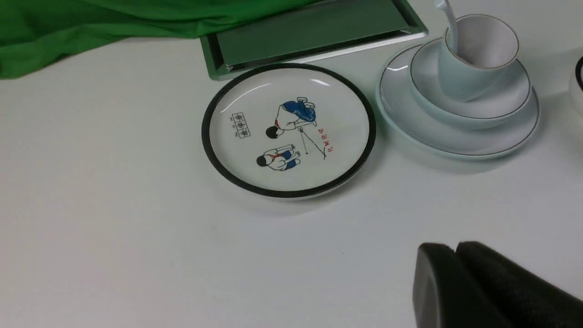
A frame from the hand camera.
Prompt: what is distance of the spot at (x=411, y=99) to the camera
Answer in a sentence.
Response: The spot at (x=411, y=99) lies at roughly 47.4 cm from the camera.

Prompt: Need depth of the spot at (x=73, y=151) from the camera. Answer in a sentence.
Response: In camera coordinates, the spot at (x=73, y=151) has a depth of 45.7 cm.

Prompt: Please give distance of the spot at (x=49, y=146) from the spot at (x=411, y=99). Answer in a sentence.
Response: Taking depth into account, the spot at (x=49, y=146) and the spot at (x=411, y=99) are 41.3 cm apart.

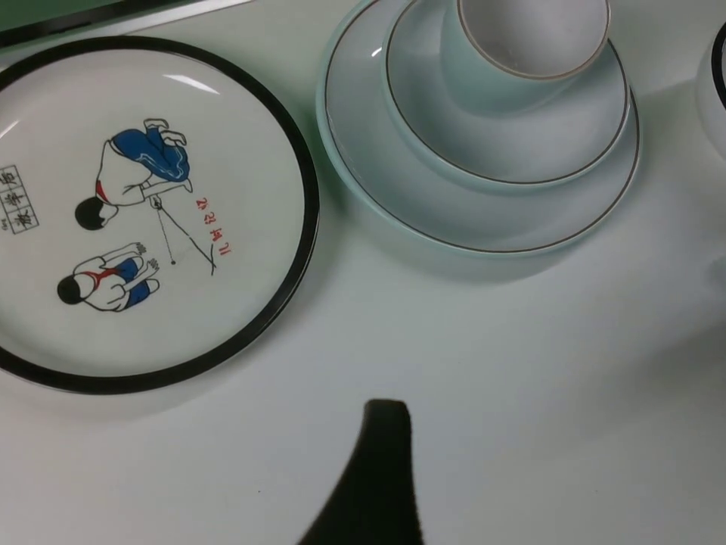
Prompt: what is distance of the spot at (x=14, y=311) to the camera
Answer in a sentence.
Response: The spot at (x=14, y=311) lies at roughly 31.4 cm from the camera.

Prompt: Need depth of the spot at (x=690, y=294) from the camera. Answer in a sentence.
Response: In camera coordinates, the spot at (x=690, y=294) has a depth of 38.0 cm.

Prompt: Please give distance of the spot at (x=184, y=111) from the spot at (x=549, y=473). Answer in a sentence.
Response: Taking depth into account, the spot at (x=184, y=111) and the spot at (x=549, y=473) are 26.2 cm apart.

